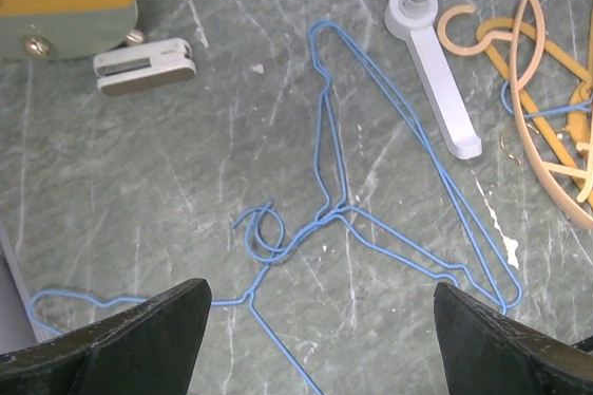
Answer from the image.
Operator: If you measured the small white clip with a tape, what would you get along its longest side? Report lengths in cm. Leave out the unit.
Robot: 10.2
